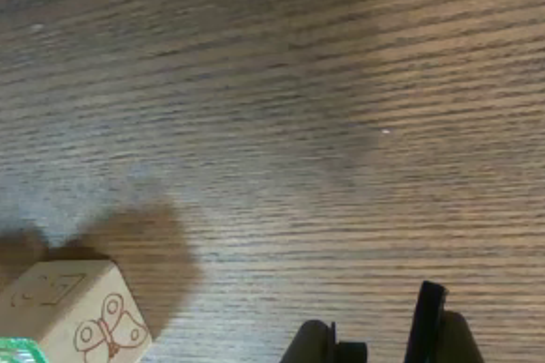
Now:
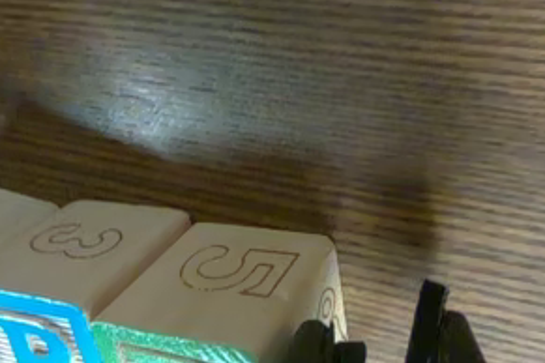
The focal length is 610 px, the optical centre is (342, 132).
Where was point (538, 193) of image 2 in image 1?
[112, 220]
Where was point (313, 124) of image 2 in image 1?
[1, 207]
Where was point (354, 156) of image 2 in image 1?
[27, 220]
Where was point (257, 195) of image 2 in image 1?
out of view
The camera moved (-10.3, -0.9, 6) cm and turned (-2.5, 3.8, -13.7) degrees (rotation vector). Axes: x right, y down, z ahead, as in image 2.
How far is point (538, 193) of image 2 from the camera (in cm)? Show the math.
Match in image 1: (112, 220)
Lens distortion: small
Corrected for the turn = (112, 220) rotated by (2.5, -3.8, 13.7) degrees = (54, 132)
Shift in x = 54 - 538 = -484 px
Pixels from centre = 54 - 342 = -288 px
Depth = (focal length * move right - pixels from centre * move ahead) / shift = (610 * (-10.3) - (-288) * 6) / (-484) = (-6283 - (-1728)) / (-484) = -4555 / (-484) = 9.4 cm
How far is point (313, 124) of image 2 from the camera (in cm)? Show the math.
Match in image 1: (1, 207)
Lens distortion: small
Corrected for the turn = (1, 207) rotated by (2.5, -3.8, 13.7) degrees = (-59, 92)
Shift in x = -59 - 313 = -372 px
Pixels from centre = -59 - 342 = -401 px
Depth = (focal length * move right - pixels from centre * move ahead) / shift = (610 * (-10.3) - (-401) * 6) / (-372) = (-6283 - (-2406)) / (-372) = -3877 / (-372) = 10.4 cm
